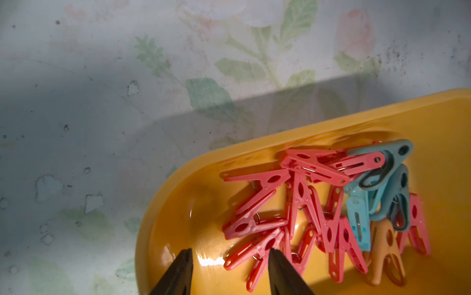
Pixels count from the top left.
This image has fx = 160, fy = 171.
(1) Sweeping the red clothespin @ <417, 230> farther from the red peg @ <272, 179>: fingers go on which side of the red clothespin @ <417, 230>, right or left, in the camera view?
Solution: left
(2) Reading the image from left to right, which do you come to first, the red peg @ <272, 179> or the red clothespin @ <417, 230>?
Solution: the red peg
